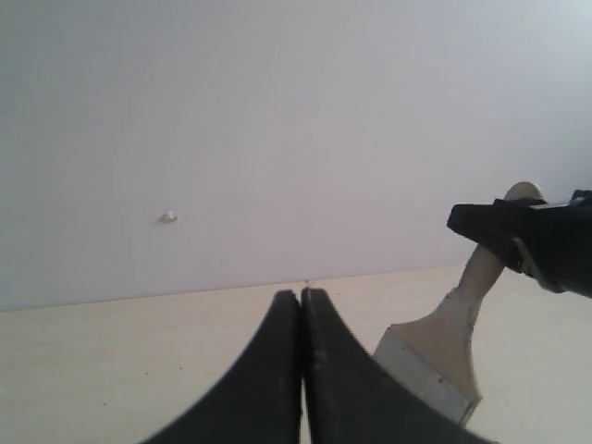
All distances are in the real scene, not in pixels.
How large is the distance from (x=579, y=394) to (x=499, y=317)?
18.8 centimetres

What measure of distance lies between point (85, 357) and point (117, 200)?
0.692 ft

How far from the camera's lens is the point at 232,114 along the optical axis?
0.659 m

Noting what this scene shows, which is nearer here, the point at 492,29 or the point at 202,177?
the point at 202,177

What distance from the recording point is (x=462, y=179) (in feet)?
2.794

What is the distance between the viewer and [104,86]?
1.934ft

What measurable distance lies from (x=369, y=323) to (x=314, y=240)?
174 millimetres

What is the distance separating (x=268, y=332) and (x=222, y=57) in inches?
23.16

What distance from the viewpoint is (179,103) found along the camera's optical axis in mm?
629

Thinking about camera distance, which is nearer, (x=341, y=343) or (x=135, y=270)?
(x=341, y=343)

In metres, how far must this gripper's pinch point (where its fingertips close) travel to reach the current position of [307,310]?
0.019

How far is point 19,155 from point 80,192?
0.275 feet

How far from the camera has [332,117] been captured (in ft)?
2.351

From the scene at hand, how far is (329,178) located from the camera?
0.750 m

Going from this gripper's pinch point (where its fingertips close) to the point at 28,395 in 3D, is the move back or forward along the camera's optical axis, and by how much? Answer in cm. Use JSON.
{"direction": "forward", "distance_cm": 35.0}

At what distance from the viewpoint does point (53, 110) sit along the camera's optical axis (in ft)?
1.897

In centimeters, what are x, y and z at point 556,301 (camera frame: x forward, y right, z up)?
(81.1, 46.2, -17.6)

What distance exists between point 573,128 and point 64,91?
2.950ft

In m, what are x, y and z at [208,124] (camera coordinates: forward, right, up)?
(0.652, -0.123, 0.110)

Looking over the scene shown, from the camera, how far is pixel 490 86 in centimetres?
80.3

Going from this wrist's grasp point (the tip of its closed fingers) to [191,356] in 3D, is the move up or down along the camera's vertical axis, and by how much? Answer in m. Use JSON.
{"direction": "down", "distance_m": 0.157}

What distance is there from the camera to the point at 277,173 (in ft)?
2.345

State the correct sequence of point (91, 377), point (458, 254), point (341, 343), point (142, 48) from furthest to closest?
point (458, 254) → point (142, 48) → point (91, 377) → point (341, 343)

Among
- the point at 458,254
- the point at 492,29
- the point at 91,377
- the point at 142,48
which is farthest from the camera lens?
the point at 458,254

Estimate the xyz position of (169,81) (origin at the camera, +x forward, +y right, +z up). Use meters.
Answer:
(0.615, -0.168, 0.161)

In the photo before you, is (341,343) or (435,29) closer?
(341,343)

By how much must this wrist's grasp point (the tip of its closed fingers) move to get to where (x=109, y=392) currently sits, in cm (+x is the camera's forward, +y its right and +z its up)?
(36.2, -19.5, -16.8)
